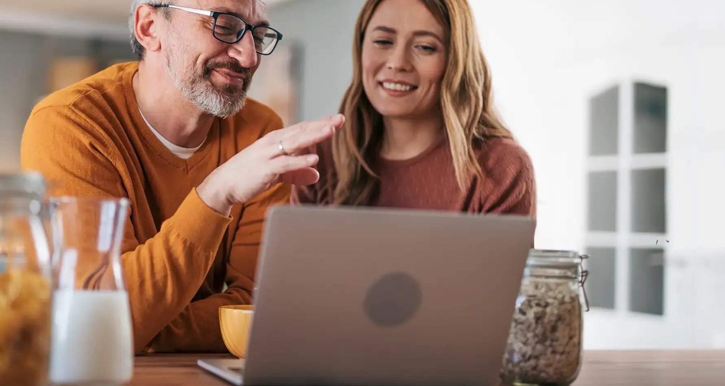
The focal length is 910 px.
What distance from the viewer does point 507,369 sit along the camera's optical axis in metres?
1.03

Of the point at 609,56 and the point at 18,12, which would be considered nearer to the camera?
the point at 609,56

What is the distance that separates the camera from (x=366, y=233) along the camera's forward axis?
85cm

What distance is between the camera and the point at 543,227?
16.2 ft

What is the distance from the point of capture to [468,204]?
2.06m

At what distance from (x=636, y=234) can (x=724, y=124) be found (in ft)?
2.35

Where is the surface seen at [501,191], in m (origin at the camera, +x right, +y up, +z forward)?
(0.31, 0.00, 2.03)

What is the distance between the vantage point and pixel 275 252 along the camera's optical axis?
32.6 inches

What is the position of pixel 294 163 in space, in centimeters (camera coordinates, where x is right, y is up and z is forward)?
(-9, 4, 120)

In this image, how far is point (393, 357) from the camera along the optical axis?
92 cm

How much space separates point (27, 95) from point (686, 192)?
5.29m

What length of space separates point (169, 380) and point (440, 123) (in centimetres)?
134

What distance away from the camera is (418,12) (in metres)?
2.15

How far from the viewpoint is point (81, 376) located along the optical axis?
0.88m

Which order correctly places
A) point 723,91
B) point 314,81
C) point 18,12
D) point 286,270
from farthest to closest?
point 18,12 > point 314,81 > point 723,91 > point 286,270

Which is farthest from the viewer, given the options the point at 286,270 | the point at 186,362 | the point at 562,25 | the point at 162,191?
the point at 562,25

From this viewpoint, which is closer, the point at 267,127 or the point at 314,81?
the point at 267,127

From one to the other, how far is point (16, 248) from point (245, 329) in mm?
418

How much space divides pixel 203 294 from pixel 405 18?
831 mm

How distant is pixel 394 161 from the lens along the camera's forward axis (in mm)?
2142

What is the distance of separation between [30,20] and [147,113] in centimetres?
602

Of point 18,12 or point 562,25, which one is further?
point 18,12

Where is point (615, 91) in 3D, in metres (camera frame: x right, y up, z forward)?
(1.27, 0.51, 4.57)
